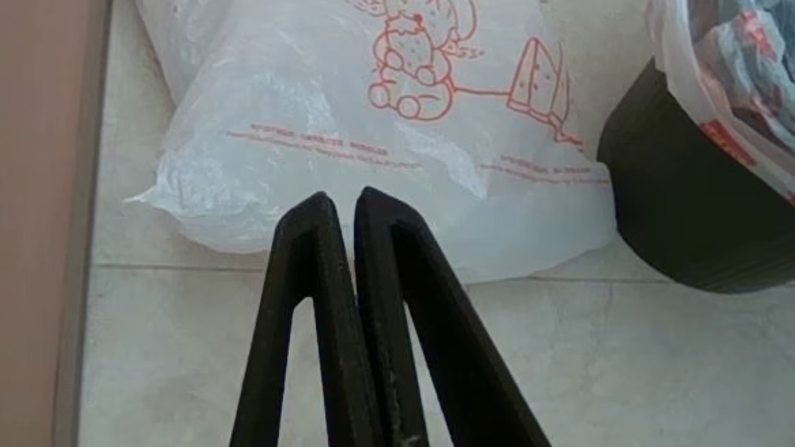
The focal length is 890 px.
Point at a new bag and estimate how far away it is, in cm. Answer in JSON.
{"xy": [357, 98], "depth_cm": 60.6}
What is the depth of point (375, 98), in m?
0.615
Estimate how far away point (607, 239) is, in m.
0.696
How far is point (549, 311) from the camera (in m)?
0.706
